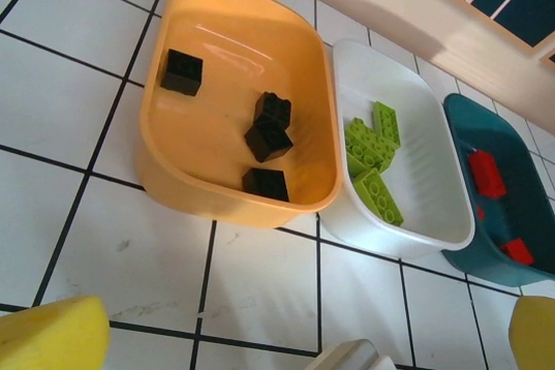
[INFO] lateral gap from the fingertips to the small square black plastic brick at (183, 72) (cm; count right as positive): -11
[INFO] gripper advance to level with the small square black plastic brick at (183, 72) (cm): 29
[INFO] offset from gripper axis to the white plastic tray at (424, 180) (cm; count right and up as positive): (+14, -15)
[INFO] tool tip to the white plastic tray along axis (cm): 35
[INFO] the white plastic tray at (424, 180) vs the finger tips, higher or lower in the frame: higher
